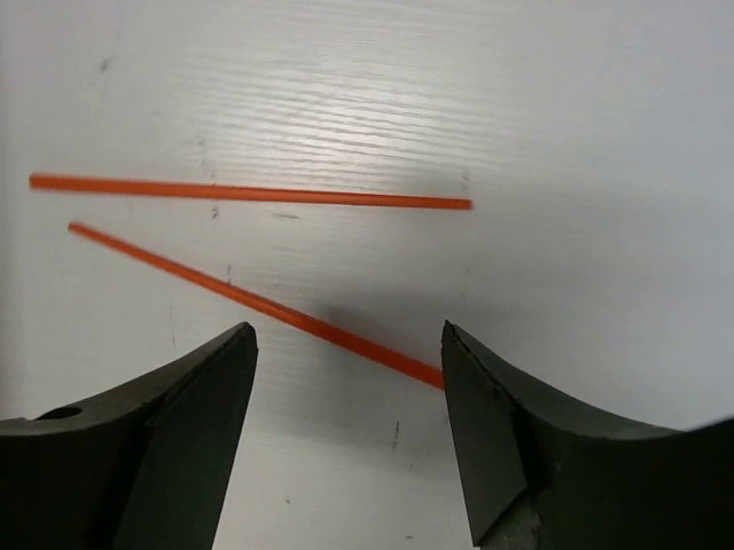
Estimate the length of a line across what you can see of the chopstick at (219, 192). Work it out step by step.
Real span: about 19.3 cm
Endpoints: (30, 181), (470, 207)
Apparent span = sqrt((470 - 30)^2 + (207 - 181)^2) = 441 px
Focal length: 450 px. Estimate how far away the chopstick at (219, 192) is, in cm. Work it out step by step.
Depth = focal length * real span / apparent span = 450 * 19.3 / 441 = 19.7 cm
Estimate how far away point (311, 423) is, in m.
0.210
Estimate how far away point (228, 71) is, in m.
0.180
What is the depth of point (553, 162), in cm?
17.6
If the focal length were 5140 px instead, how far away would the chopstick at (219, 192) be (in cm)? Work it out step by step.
Depth = focal length * real span / apparent span = 5140 * 19.3 / 441 = 224.9 cm
